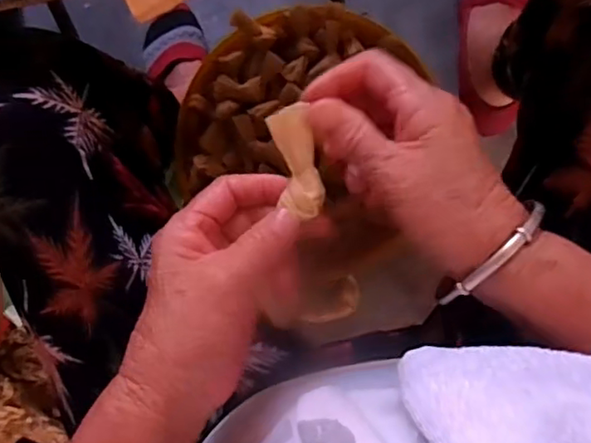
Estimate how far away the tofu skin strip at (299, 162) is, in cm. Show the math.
Opposite edges: (285, 107), (310, 220)
Real span ≈ 6.2 cm
Span in pixels = √((310 - 285)² + (220 - 107)²) = 116 px
Focal length ≈ 600 px
Distance from the camera = focal length · real span / span in pixels = 600 · 6.2 / 116 = 32.1 cm
